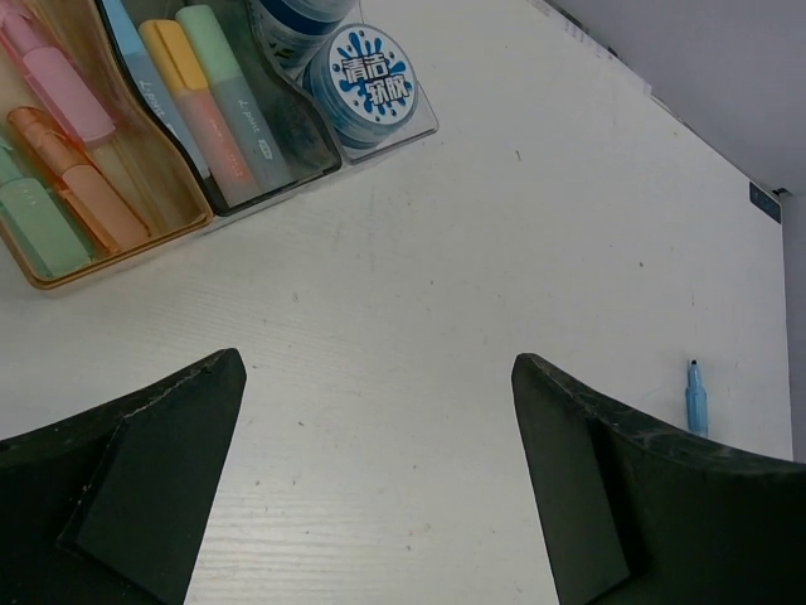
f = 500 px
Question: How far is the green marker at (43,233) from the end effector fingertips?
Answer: Around 0.195 metres.

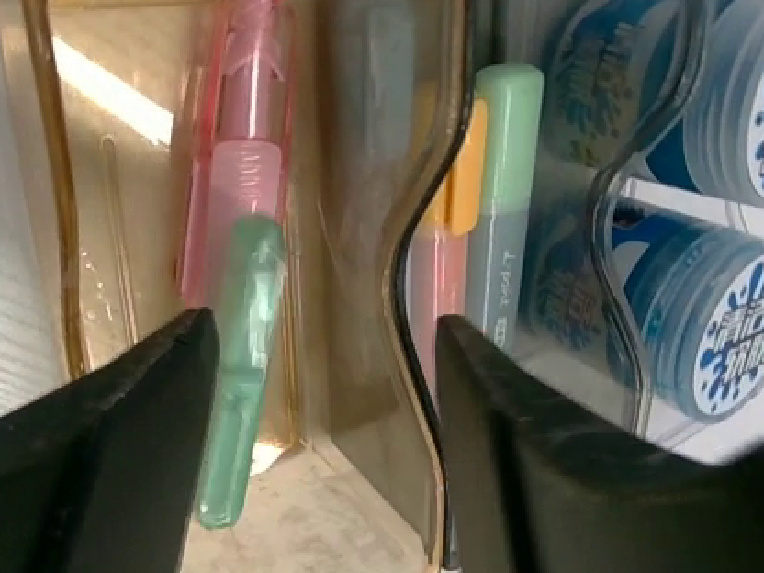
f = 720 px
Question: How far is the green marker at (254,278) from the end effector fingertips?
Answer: Around 0.033 metres.

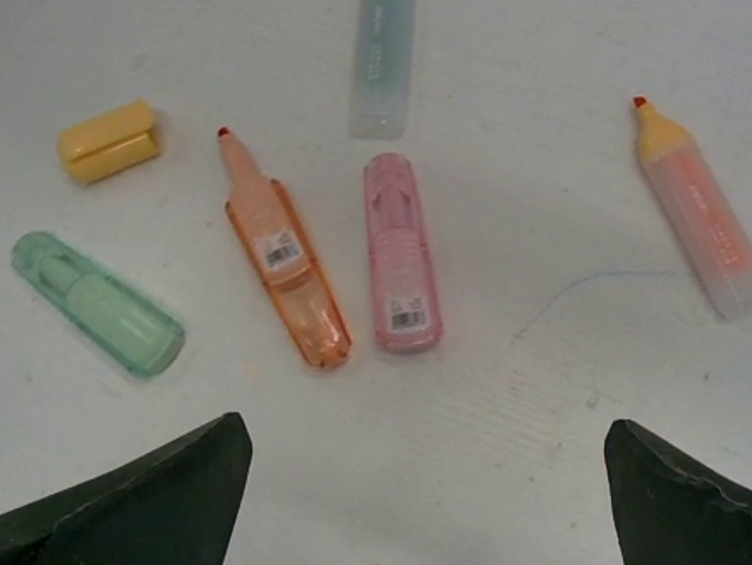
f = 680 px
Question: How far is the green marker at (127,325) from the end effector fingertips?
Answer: Around 0.176 metres.

